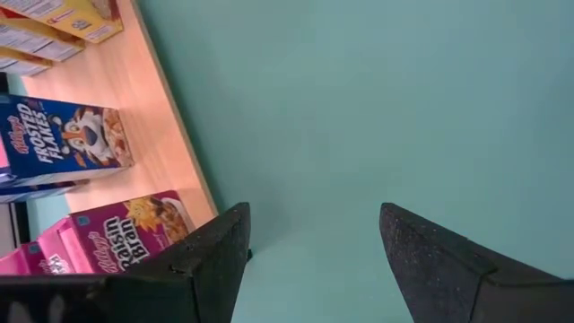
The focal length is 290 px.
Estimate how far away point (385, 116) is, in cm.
30.2
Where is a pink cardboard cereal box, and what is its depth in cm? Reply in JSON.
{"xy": [124, 230], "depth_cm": 24.6}
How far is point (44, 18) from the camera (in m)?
0.279
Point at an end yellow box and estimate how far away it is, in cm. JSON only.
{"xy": [22, 64], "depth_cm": 34.2}
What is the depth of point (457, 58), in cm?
27.9
